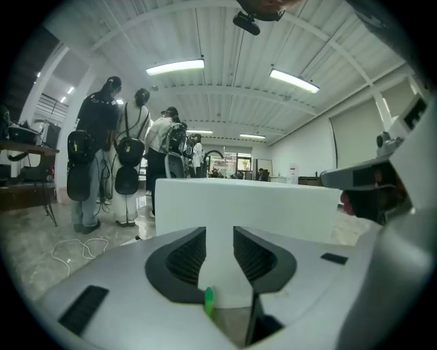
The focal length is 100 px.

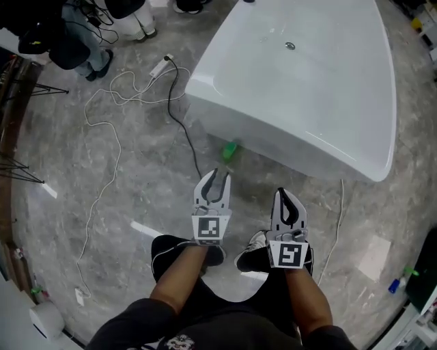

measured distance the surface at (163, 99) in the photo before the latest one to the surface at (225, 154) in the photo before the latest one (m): 3.70
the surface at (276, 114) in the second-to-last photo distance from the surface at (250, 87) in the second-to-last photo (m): 1.50
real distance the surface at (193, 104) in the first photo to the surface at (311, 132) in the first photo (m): 4.16
